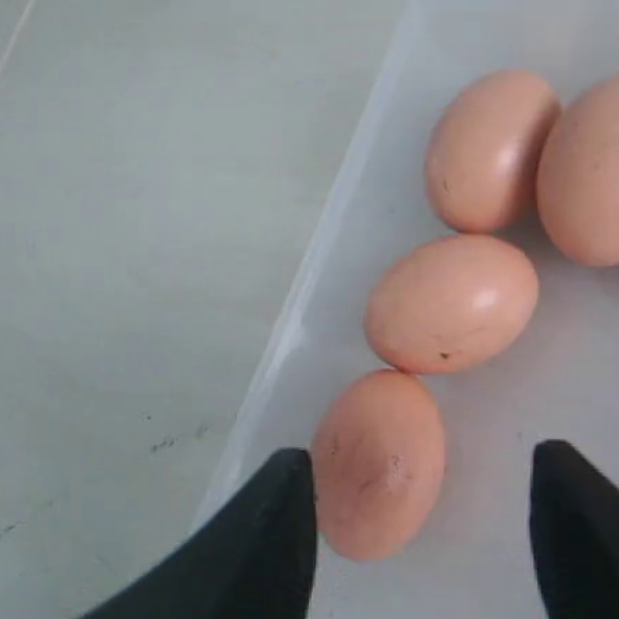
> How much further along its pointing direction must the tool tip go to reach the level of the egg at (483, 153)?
0.105 m
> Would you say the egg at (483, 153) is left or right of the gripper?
Right
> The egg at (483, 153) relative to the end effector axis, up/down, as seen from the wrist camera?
0.045 m up
